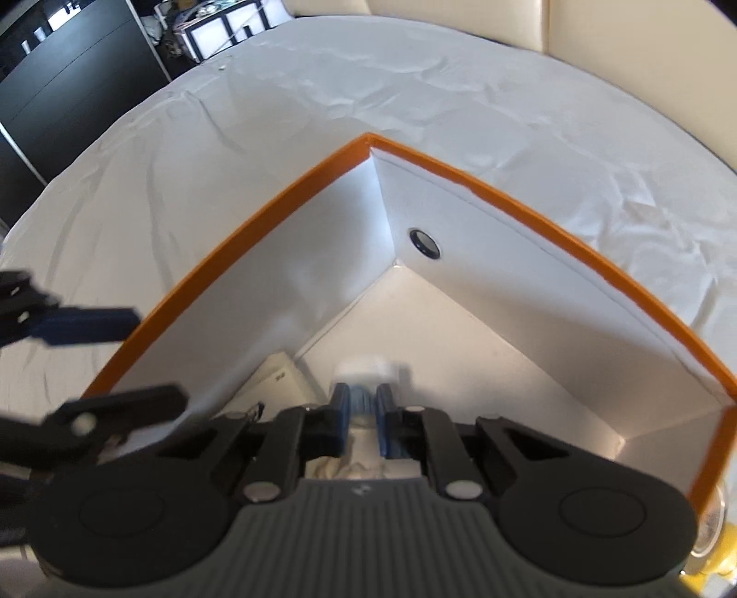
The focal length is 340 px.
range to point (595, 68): 33 centimetres.
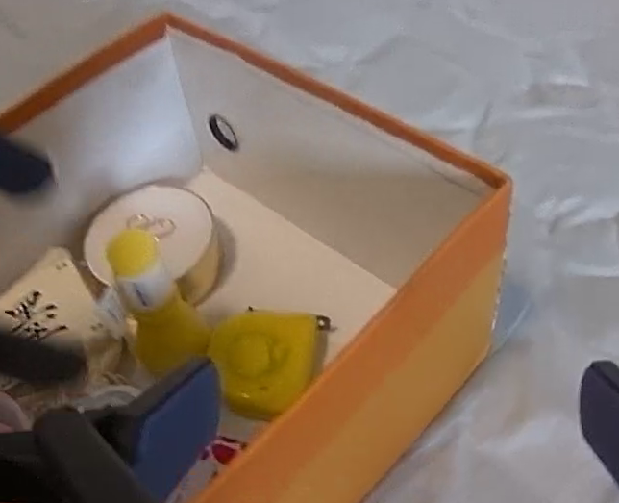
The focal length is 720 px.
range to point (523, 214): 39 centimetres.
